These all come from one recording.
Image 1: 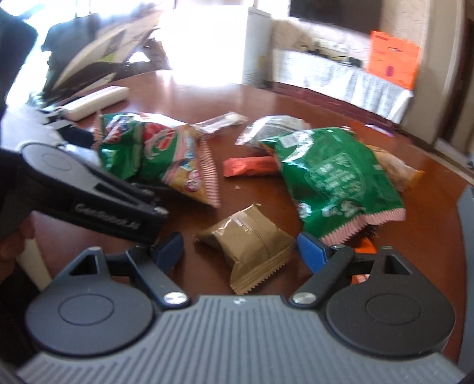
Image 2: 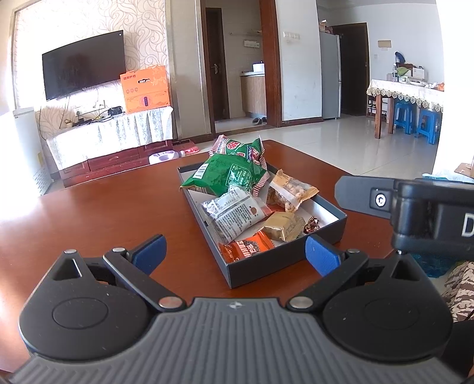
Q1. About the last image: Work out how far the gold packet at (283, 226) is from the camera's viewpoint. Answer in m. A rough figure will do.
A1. 0.27 m.

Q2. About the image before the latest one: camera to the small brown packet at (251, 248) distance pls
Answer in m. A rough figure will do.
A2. 0.13 m.

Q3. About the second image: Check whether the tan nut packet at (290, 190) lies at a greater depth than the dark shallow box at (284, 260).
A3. Yes.

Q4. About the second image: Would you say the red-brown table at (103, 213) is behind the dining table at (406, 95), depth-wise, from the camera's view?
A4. No.

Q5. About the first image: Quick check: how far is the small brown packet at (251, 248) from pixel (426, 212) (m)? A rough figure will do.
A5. 0.29 m.

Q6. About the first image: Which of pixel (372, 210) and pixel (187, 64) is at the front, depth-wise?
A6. Pixel (372, 210).

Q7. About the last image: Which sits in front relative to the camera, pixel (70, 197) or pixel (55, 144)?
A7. Pixel (70, 197).

